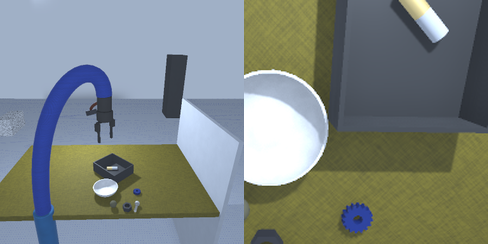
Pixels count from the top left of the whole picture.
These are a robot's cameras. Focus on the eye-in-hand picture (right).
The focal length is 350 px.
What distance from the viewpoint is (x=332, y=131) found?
0.42 m

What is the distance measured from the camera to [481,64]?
1.395 ft

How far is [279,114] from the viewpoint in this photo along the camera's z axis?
40.0cm

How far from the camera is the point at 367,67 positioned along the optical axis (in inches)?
16.45

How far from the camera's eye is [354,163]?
1.446 feet

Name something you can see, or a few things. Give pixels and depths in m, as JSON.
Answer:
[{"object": "gear", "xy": [358, 223], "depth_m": 0.449}, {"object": "bowl", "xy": [269, 127], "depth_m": 0.400}, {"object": "battery", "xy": [421, 12], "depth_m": 0.403}]
